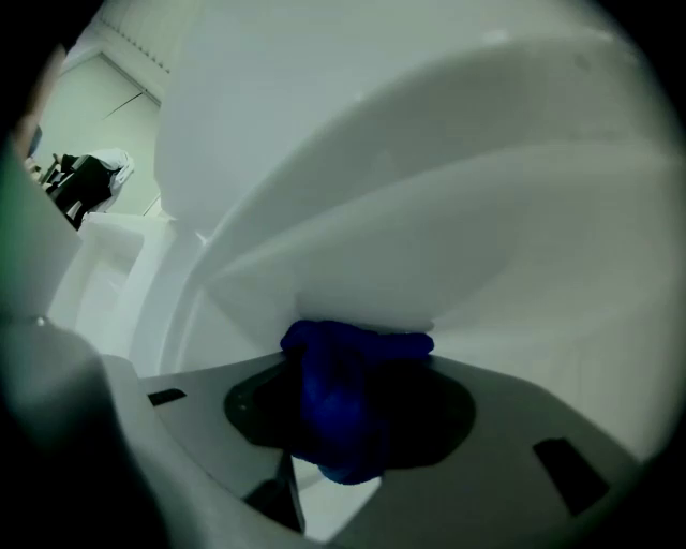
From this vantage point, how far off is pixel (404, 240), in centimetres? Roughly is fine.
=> Pixel (404, 240) sits about 9 centimetres away.
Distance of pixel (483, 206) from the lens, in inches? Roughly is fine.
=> 3 inches.
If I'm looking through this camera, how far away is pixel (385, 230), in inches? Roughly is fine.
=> It's 3 inches away.
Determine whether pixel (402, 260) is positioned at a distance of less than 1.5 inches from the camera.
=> Nope.
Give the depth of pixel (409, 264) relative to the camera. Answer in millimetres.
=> About 90 millimetres from the camera.
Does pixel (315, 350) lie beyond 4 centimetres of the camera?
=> Yep.
